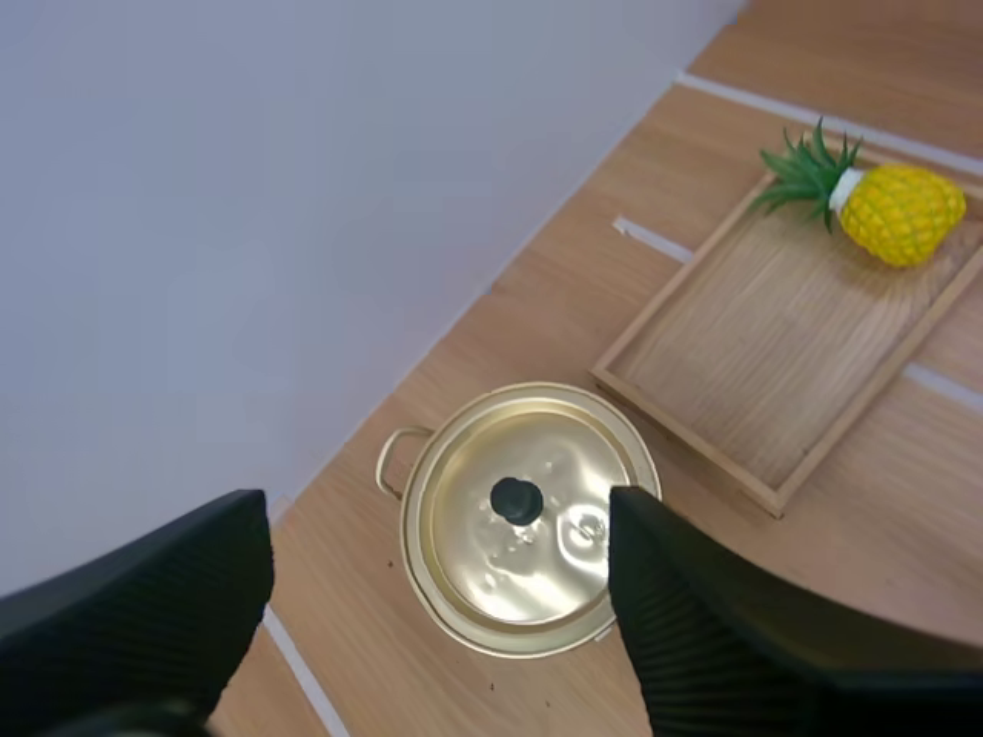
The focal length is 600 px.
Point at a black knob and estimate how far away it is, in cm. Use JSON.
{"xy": [515, 498], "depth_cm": 39.3}
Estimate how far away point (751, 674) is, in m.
0.062
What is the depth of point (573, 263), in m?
0.602
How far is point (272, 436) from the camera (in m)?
0.514
